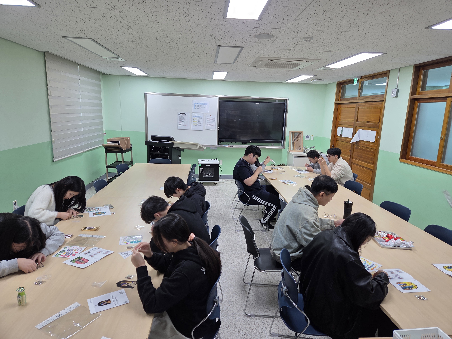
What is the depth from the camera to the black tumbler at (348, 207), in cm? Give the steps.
Edges: (348, 199), (347, 216)
Real size across the line of sight ≈ 18.7 cm
Size in pixels = sqrt((348 - 347)^2 + (216 - 199)^2) = 17 px
Focal length ≈ 300 px
Depth = focal length * real size / size in pixels = 300 * 18.7 / 17 = 330.0 cm
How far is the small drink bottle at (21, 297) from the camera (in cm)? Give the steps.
Edges: (20, 286), (22, 305)
Real size across the line of sight ≈ 10.5 cm
Size in pixels = sqrt((22 - 20)^2 + (305 - 286)^2) = 19 px
Depth = focal length * real size / size in pixels = 300 * 10.5 / 19 = 165.8 cm
